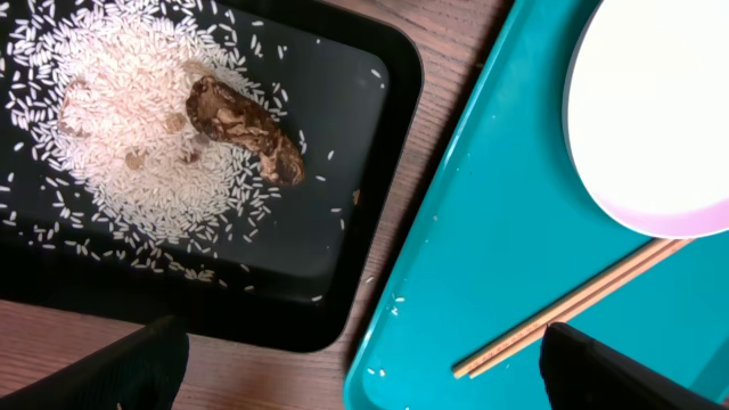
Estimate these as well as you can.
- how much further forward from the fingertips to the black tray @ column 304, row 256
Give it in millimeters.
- That'd be 132 mm.
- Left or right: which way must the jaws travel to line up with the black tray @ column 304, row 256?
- It's left for the black tray @ column 304, row 256.
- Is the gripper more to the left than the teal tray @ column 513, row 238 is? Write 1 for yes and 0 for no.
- 1
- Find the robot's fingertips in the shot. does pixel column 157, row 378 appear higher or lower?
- In the shot, pixel column 157, row 378 appears lower than the robot's fingertips.
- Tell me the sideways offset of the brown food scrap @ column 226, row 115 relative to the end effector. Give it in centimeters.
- About 7.1 cm to the left, I think.
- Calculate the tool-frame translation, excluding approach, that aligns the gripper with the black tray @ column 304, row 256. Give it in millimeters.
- Shift 39 mm to the left and 64 mm down.
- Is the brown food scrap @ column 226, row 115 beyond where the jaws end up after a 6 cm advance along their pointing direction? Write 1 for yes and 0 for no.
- 1
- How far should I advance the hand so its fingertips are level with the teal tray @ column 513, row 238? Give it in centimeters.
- About 14.6 cm along the axis.
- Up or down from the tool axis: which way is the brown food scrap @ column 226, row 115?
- Shift up.
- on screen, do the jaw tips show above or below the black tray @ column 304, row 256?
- The jaw tips appear below the black tray @ column 304, row 256 in the photo.
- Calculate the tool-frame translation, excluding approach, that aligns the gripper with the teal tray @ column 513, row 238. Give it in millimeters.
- The alignment correction needed for the teal tray @ column 513, row 238 in the gripper's frame is 101 mm to the right and 59 mm down.
